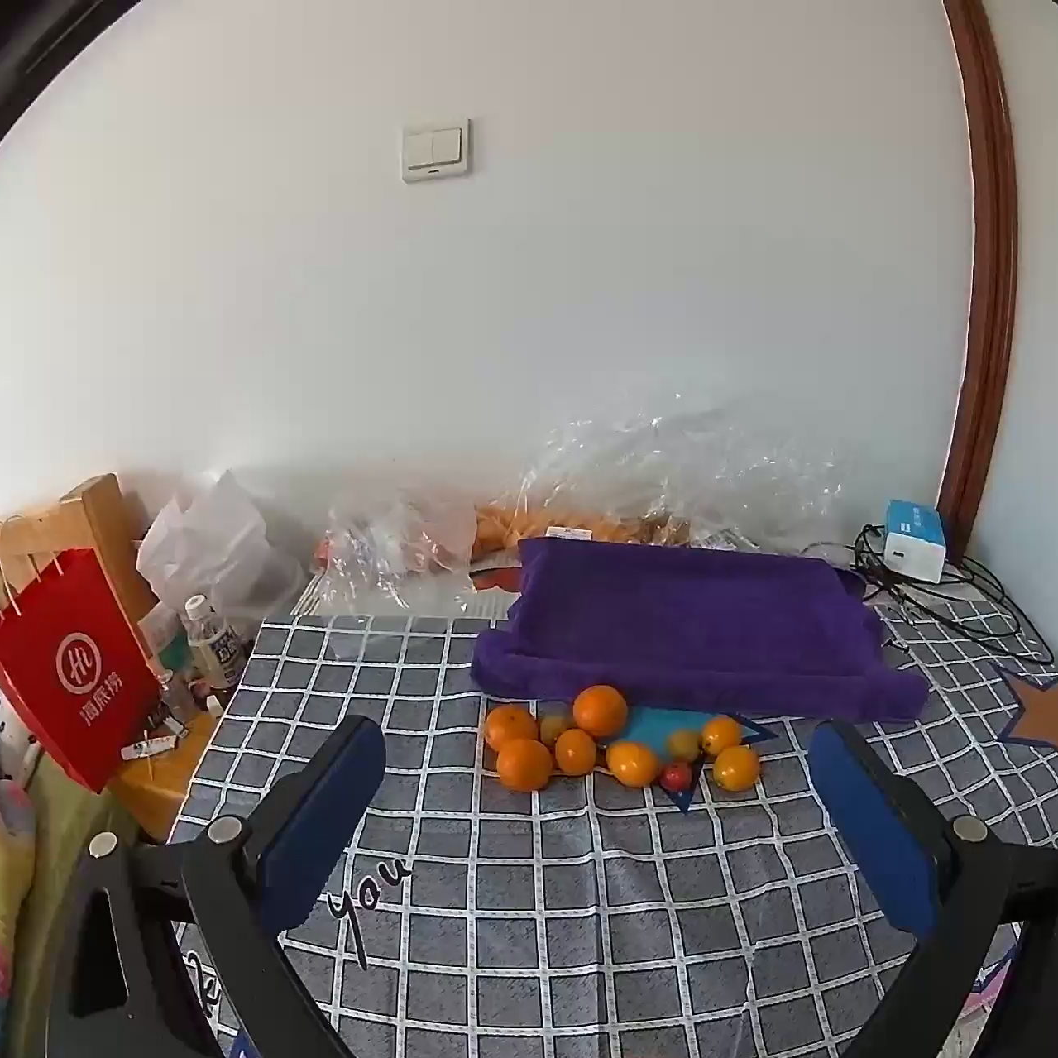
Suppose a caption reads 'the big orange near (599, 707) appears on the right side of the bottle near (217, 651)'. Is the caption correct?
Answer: Yes.
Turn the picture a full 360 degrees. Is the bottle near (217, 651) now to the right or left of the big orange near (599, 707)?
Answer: Left.
